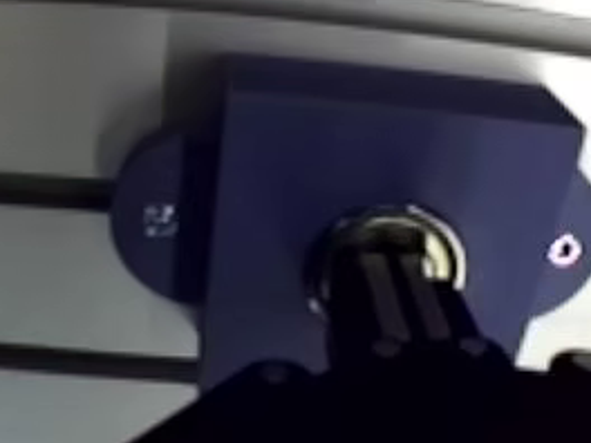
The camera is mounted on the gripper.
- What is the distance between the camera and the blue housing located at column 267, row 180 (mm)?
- 170 millimeters
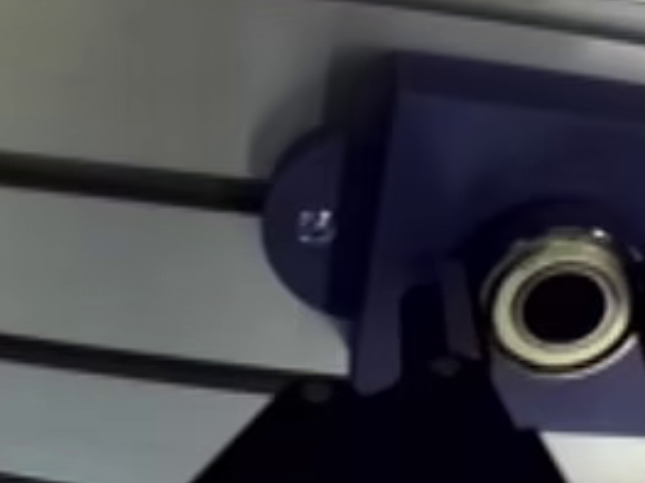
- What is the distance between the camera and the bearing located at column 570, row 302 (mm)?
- 176 millimeters
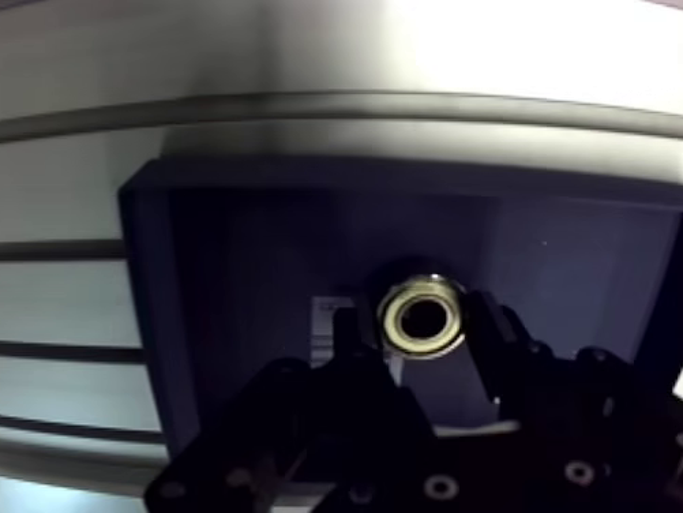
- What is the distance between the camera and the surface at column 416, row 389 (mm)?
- 206 millimeters
